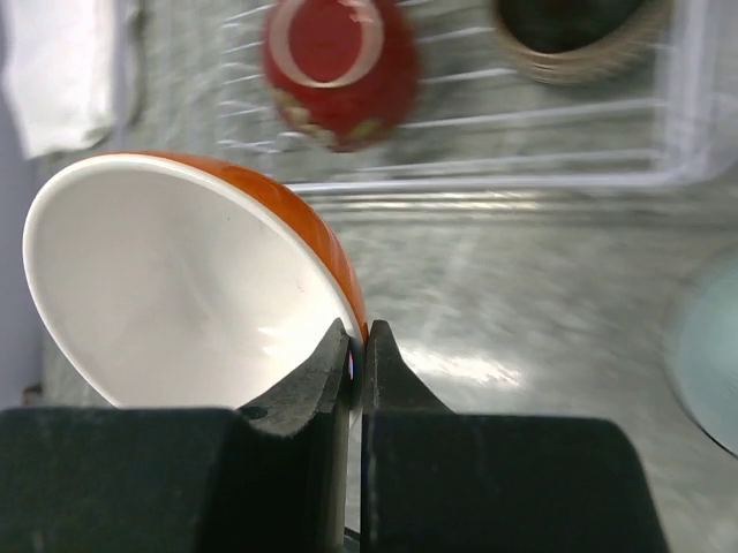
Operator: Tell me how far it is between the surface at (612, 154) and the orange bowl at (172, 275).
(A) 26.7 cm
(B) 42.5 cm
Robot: A
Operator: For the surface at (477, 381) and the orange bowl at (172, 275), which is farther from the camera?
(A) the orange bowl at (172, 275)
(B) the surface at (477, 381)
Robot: B
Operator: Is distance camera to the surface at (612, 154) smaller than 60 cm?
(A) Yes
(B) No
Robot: A
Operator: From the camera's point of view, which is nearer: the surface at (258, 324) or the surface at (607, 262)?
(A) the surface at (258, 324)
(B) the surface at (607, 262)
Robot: A
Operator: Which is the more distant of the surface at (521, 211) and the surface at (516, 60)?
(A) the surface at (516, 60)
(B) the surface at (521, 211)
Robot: B
